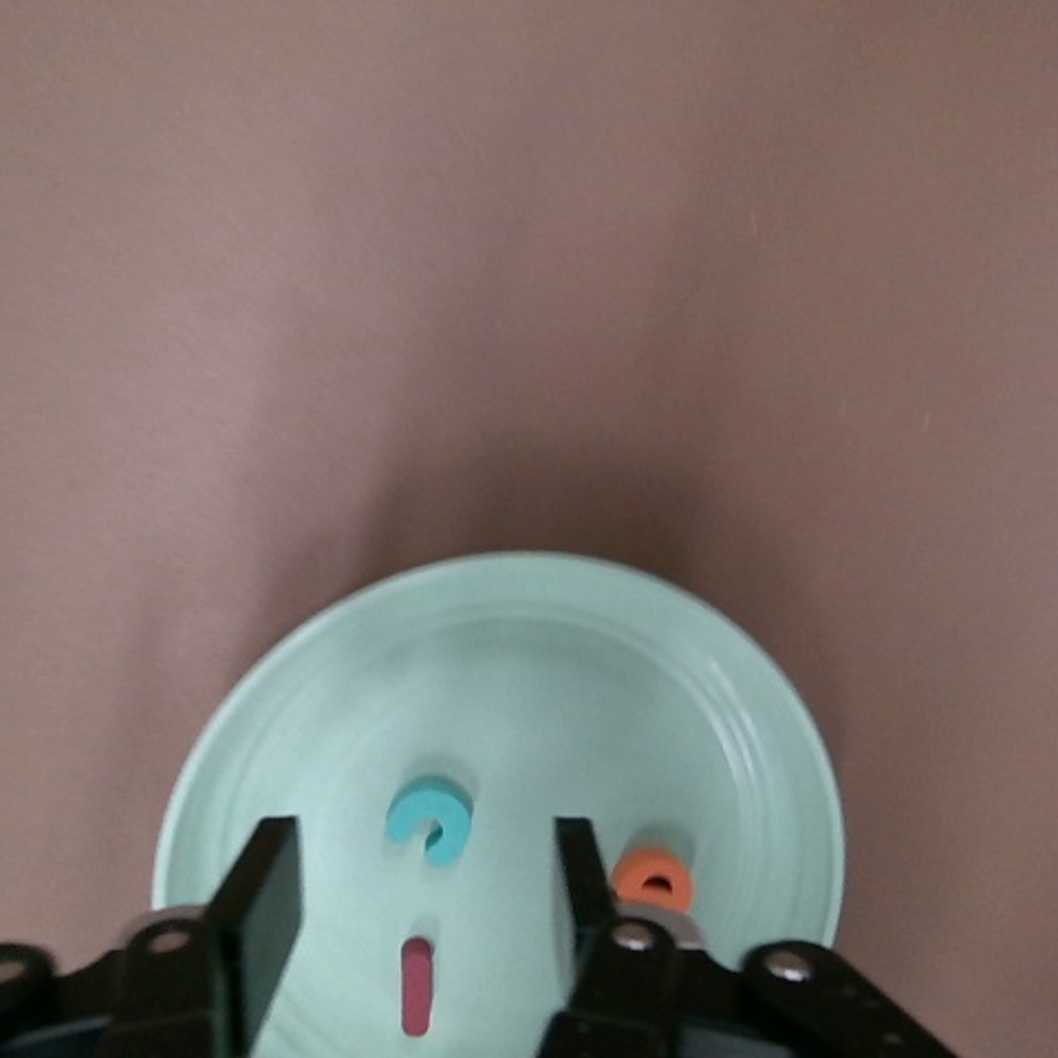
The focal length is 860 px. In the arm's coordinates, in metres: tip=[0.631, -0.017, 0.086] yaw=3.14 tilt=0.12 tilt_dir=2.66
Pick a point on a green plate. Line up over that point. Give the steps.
Green plate: at (737, 682)
Going straight down, the gripper lands at: (410, 710)
Error right in the image ≈ 0.095 m
Error up in the image ≈ 0.006 m
Image right, in the arm's axes = (cos(yaw), sin(yaw)) = (cos(3.14), sin(3.14)) = (-1.000, 0.002)
Image up, in the arm's axes = (-sin(yaw), cos(yaw)) = (-0.002, -1.000)
Move = error right × image right + error up × image up = 0.095 × (-1.000, 0.002) + 0.006 × (-0.002, -1.000) = (-0.095, -0.006) m
Target = tip + move = (0.631, -0.017) + (-0.095, -0.006) = (0.536, -0.023) m
Length of the move = √((-0.095)² + (-0.006)²) = 0.095 m
Lined up already (within 0.02 m)? 0.095 ≥ 0.02, so no
